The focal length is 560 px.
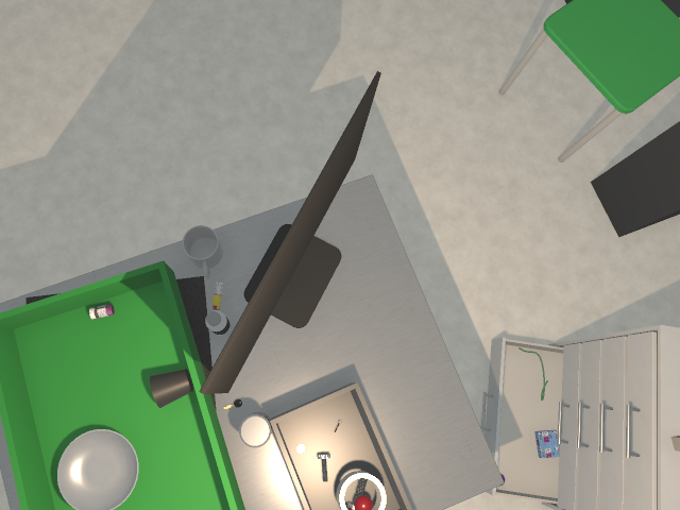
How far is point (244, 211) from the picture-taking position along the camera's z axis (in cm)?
221.1

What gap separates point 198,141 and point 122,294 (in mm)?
1116

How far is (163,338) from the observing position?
4.212 ft

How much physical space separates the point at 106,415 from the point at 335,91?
1.632m

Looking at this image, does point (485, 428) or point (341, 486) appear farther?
point (485, 428)

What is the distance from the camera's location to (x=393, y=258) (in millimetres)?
1385

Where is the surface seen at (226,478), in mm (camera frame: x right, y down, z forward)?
(-229, 452, 1119)

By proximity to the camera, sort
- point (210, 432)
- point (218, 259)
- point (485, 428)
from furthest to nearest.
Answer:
point (485, 428) → point (218, 259) → point (210, 432)

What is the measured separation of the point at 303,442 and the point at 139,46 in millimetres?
1865

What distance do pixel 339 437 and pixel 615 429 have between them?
2.945 ft

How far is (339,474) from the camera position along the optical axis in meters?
1.253

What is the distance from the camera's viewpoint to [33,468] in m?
1.141

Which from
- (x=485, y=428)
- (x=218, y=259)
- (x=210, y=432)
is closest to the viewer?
(x=210, y=432)

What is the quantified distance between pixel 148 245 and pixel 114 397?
39.24 inches

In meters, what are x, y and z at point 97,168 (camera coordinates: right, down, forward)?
(-0.975, -0.348, 2.195)

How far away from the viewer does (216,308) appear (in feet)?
4.255

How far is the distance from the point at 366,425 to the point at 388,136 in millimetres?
1403

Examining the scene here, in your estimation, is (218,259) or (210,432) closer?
(210,432)

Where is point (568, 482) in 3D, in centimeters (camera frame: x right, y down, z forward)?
(74.7, 74.6, 187.7)

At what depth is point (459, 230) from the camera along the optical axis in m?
2.278

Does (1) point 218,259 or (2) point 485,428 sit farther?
(2) point 485,428

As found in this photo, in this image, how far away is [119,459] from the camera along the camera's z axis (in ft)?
3.970

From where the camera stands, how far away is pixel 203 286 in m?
1.323
